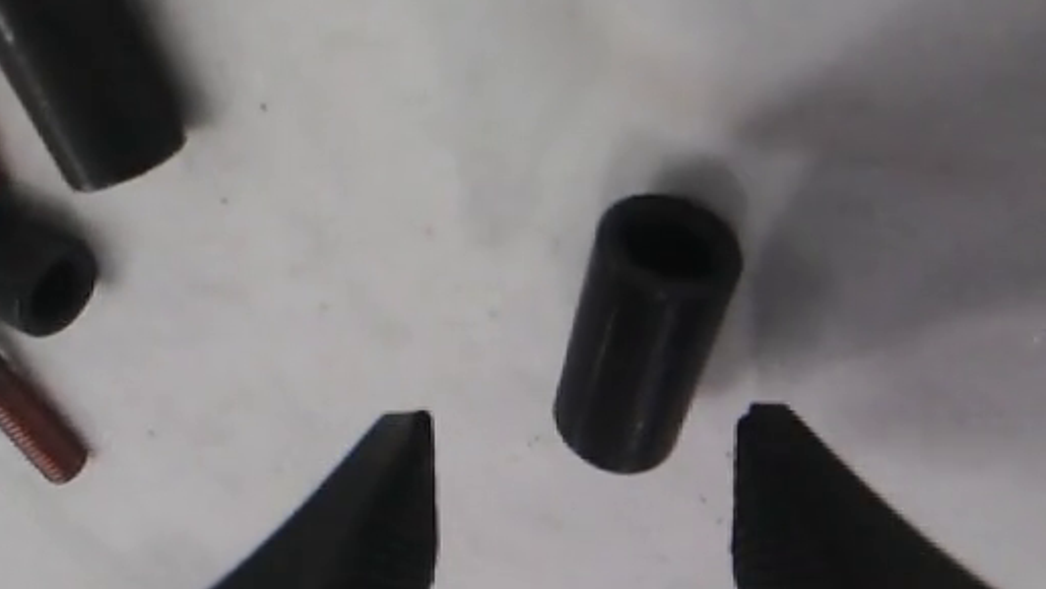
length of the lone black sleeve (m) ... 0.037
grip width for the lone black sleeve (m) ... 0.017
